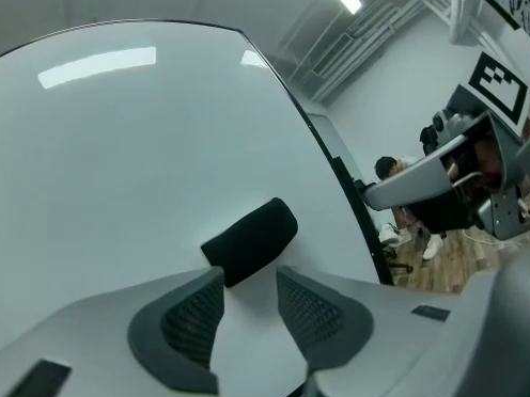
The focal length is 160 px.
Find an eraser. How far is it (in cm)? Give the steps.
Position in the image: (250, 241)
Opposite edges: (238, 220), (268, 264)
Size in the image = √((268 - 238)² + (264 - 220)²) = 53 px
Real size ≈ 5.5 cm
Distance from the camera = focal length × real size / size in the image = 160 × 5.5 / 53 = 16.6 cm
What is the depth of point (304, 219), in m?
0.237
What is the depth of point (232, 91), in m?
0.284
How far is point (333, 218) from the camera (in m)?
0.268
